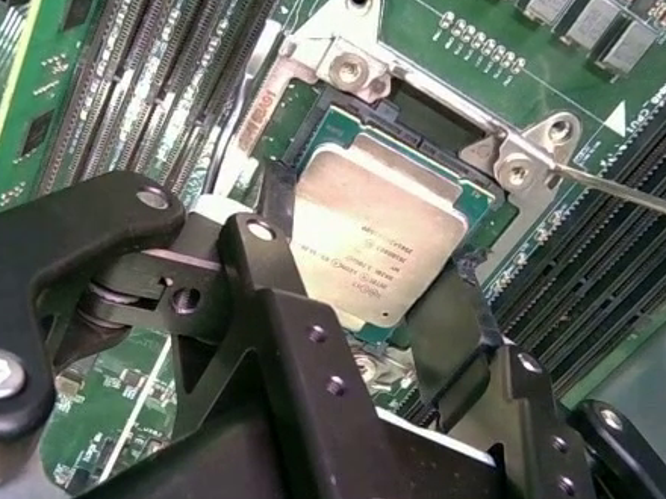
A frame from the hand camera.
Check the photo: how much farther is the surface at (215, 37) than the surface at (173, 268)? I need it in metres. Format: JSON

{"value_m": 0.034}

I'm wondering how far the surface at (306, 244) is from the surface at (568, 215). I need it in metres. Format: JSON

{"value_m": 0.067}

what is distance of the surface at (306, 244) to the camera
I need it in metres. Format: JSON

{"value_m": 0.150}

